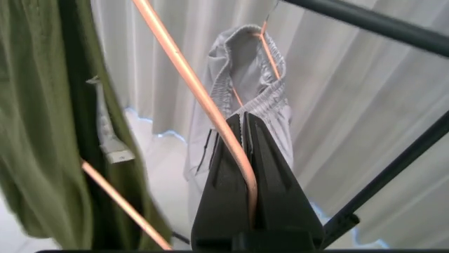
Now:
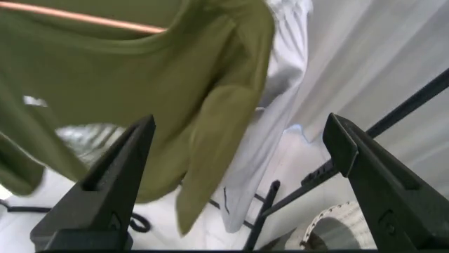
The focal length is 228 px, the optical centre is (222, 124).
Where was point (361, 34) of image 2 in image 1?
[323, 107]
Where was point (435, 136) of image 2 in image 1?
[403, 193]
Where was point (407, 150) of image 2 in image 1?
[383, 207]
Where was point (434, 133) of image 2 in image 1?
[402, 190]
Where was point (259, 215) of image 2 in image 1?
out of view
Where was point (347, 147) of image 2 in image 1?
on the gripper
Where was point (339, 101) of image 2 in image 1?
[313, 165]
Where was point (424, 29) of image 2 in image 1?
[372, 103]
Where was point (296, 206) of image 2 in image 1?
out of view
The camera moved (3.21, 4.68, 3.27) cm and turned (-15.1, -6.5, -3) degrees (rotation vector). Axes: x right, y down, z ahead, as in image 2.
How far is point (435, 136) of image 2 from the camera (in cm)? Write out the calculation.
Match in image 1: (403, 193)
Lens distortion: too large to triangulate
Estimated depth ≈ 98.7 cm
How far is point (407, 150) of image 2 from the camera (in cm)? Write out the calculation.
Match in image 1: (383, 207)
Lens distortion: too large to triangulate
Estimated depth ≈ 111.3 cm
